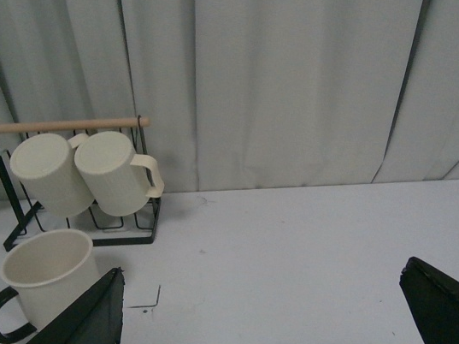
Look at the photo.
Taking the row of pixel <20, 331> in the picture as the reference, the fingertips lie above it.
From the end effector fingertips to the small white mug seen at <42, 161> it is 40.6 cm.
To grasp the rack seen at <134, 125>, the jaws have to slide left.
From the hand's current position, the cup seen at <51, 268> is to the left.
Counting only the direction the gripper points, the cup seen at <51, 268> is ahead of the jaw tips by 24.1 cm.
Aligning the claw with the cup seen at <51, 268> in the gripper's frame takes 22.0 cm left and 22.2 cm down.
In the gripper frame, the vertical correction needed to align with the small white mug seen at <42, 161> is 10.9 cm down.
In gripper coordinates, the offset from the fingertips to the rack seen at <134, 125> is 13.6 cm left, 9.2 cm down and 40.0 cm forward.
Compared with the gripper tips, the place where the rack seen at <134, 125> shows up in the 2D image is higher.
